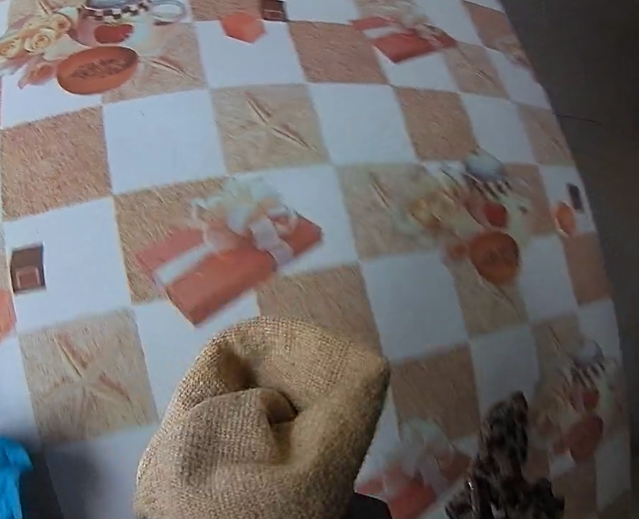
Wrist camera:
1. Relative to the camera, is point 178,237 farther off than point 525,361? Reply YES or NO.
NO
2. Check if point 599,98 is closer to camera than point 433,282. Reply YES or NO.
NO
3. Depth of point 495,271 from the viewer, in m?
0.300 m
4. is point 403,235 further away than 0.4 m from cam
Reply YES or NO.
NO
5. How far is point 472,412 from me, looking through this camera, in m?
0.266 m
6. I want to know how far point 472,412 is from point 495,271. Report lengths in m.
0.101 m
7. Estimate the distance that separates point 178,237 and point 433,282. Report lengths in m.
0.158 m
